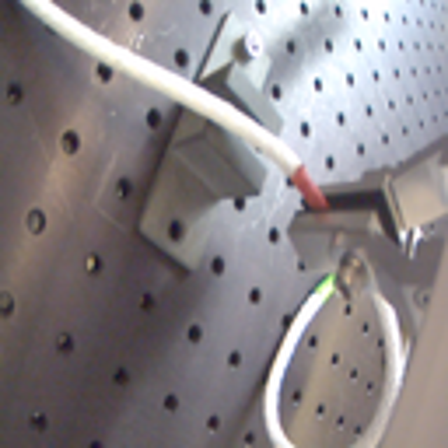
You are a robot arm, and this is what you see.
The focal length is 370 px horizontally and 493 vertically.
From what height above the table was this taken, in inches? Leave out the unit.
5.1

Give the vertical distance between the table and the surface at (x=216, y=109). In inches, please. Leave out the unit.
1.3

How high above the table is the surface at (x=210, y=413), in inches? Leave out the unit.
0.0

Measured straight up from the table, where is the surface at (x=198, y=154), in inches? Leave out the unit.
0.6

